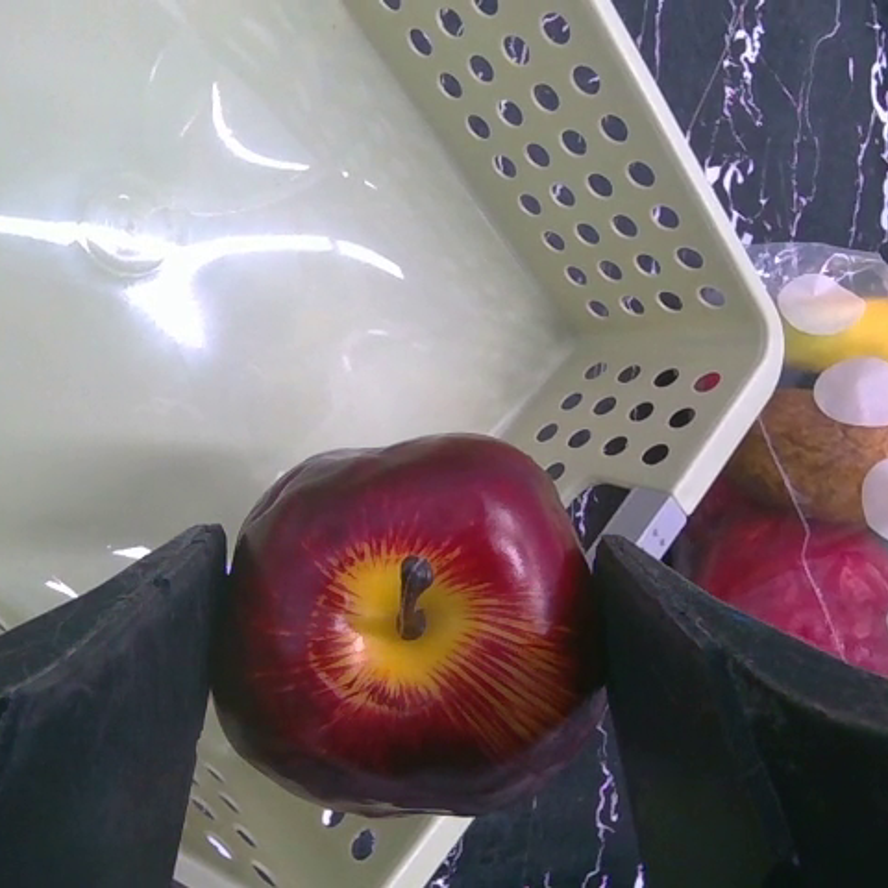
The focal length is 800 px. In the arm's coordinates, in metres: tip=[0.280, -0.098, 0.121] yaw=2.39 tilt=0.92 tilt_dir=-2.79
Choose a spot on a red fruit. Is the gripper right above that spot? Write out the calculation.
Red fruit: pixel (409, 657)
Where the gripper would land: (407, 547)
Offset right in the picture ~ -0.017 m
Offset up in the picture ~ -0.010 m
Picture right, in the arm's axes = (cos(yaw), sin(yaw)) = (cos(2.39), sin(2.39)) = (-0.731, 0.683)
Picture up, in the arm's axes = (-sin(yaw), cos(yaw)) = (-0.683, -0.731)
Move = offset right * picture right + offset up * picture up = -0.017 * (-0.731, 0.683) + (-0.010) * (-0.683, -0.731) = (0.019, -0.004) m
Goal = tip + move = (0.280, -0.098) + (0.019, -0.004) = (0.299, -0.102) m
Length of the move = sqrt(0.019**2 + (-0.004)**2) = 0.019 m
Lined up (within 0.02 m)? 0.019 < 0.02, so yes
